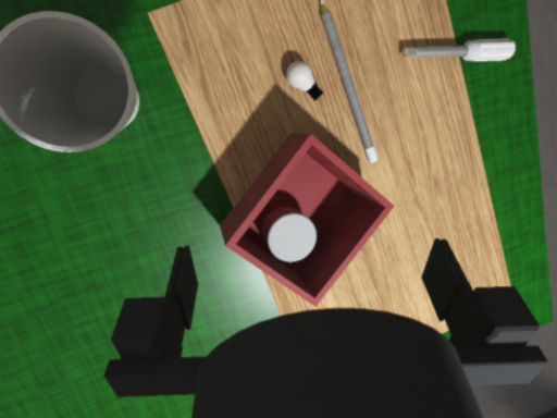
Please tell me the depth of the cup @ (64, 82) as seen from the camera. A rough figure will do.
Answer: Depth: 275 mm.
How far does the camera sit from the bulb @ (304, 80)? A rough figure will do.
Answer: 316 mm, roughly.
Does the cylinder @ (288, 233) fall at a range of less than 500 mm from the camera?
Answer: yes
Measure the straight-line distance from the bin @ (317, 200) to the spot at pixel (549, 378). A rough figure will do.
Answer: I'd say 1597 mm.
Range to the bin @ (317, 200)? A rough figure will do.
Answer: I'd estimate 360 mm.
